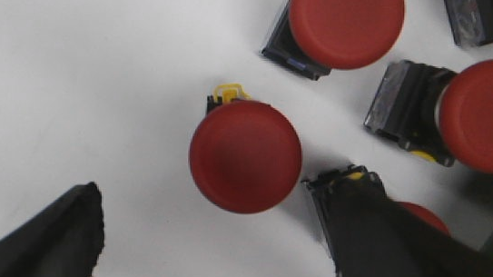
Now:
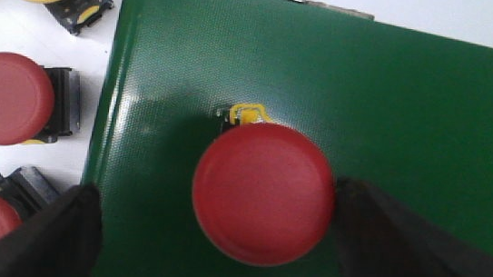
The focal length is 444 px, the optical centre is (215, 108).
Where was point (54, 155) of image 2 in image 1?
[377, 160]
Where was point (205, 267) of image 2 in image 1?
out of view
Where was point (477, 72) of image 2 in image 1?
out of view
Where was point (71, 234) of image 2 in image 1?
on the gripper
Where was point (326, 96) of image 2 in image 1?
out of view
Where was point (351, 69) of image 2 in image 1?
out of view
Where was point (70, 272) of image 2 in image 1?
on the gripper
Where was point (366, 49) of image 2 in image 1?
out of view
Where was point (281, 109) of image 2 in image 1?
out of view
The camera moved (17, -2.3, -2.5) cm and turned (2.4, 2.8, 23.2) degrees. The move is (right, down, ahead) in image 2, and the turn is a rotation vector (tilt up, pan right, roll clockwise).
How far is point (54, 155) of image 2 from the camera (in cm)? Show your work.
Same point in image 1: (377, 160)
Lens distortion: small
Corrected for the turn = (377, 160) rotated by (-2.4, -2.8, -23.2) degrees = (365, 114)
Parallax in x = 365 - 54 = 311 px
Pixels from centre = 365 - 215 = 150 px
Depth = (focal length · move right - pixels from centre · move ahead) / parallax = (444 · 17 - 150 · (-2.5)) / 311 = (7548 - (-375)) / 311 = 7923 / 311 = 25.5 cm
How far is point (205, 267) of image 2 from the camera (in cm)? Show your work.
Same point in image 1: out of view, so can't triangulate
Depth ≈ 19.2 cm
